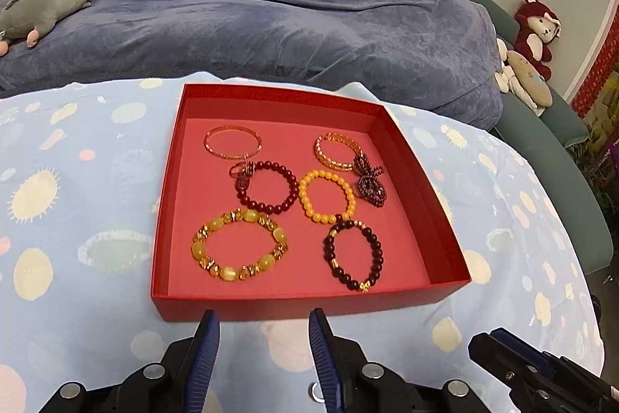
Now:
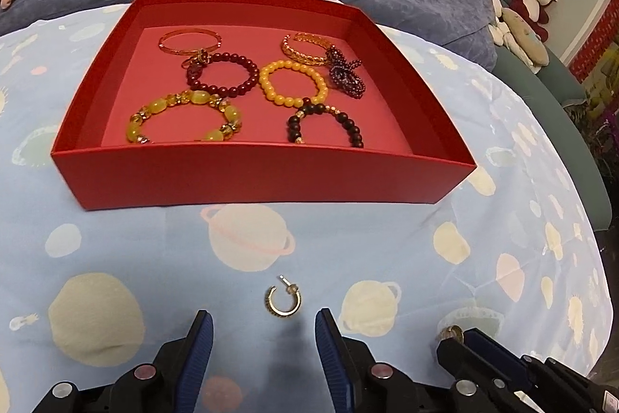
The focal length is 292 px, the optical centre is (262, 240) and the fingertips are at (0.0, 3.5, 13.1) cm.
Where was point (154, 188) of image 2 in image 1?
[225, 311]
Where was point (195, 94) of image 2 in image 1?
[248, 213]
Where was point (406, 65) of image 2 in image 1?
[422, 174]
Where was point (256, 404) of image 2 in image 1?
out of view
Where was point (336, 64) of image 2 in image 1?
[363, 174]
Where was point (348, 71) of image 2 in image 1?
[372, 179]
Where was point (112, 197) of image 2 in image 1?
[192, 317]
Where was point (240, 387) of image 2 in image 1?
out of view
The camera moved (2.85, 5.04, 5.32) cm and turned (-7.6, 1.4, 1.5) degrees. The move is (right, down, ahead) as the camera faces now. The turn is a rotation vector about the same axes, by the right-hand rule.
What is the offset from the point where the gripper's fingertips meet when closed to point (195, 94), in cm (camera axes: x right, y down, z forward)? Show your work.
Match in image 1: (248, 213)
Lens distortion: too large to triangulate
Depth by eye ≈ 18.8 cm
Right of the camera ≈ -4.8 cm
Down from the camera ≈ -10.5 cm
From the fingertips = (right, down, depth) - fingertips = (-4.8, -10.5, 18.8) - (0.0, 3.5, 13.1) = (-4.8, -14.0, 5.7) cm
Is that point where the fingertips would close? no
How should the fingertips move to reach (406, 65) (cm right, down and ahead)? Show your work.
Match in image 1: (422, 174)
Lens distortion: too large to triangulate
Depth by eye ≈ 19.6 cm
Right of the camera ≈ 12.4 cm
Down from the camera ≈ -15.0 cm
From the fingertips = (right, down, depth) - fingertips = (12.4, -15.0, 19.6) - (0.0, 3.5, 13.1) = (12.4, -18.5, 6.5) cm
Is that point where the fingertips would close? no
